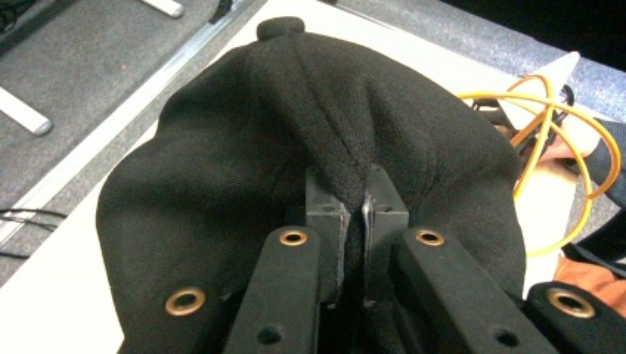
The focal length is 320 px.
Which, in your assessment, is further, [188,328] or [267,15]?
[267,15]

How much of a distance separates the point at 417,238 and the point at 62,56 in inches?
67.34

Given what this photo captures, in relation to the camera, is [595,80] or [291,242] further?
[595,80]

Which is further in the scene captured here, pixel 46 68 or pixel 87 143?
pixel 46 68

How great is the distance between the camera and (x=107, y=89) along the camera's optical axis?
4.083 feet

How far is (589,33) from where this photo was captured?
1.176 m

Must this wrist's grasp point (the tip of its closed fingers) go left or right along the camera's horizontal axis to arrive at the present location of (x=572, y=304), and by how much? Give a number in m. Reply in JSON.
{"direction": "right", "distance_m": 0.037}

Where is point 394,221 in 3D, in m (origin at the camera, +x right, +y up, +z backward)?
(0.021, -0.011, -0.082)

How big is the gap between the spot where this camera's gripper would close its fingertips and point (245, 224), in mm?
44

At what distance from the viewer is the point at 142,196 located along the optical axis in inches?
5.50

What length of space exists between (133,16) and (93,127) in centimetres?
58.4

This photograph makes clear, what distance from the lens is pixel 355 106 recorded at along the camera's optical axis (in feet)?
0.335

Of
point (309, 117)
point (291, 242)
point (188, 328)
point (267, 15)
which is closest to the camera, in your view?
point (188, 328)

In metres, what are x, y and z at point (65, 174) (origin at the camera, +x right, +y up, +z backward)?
(-0.853, 0.009, -1.095)

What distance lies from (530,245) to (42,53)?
178.1 cm

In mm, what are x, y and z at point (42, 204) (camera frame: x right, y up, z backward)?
(-895, -89, -1050)

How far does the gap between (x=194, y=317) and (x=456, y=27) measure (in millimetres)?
1593

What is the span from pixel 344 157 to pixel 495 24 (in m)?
1.618

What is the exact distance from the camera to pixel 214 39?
4.455ft

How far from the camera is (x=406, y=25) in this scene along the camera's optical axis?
53.71 inches

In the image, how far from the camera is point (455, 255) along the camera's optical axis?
0.069 meters

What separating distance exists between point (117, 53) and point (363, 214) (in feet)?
5.175

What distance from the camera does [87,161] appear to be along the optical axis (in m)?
1.116

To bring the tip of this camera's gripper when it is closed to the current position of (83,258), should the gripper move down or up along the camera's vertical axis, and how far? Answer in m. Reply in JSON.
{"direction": "down", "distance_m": 0.101}

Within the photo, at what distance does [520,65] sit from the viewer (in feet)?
4.142

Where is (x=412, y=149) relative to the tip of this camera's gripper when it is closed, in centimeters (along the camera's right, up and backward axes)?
(2.9, 1.8, -0.9)

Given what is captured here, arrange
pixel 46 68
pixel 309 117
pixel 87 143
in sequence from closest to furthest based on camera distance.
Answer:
1. pixel 309 117
2. pixel 87 143
3. pixel 46 68
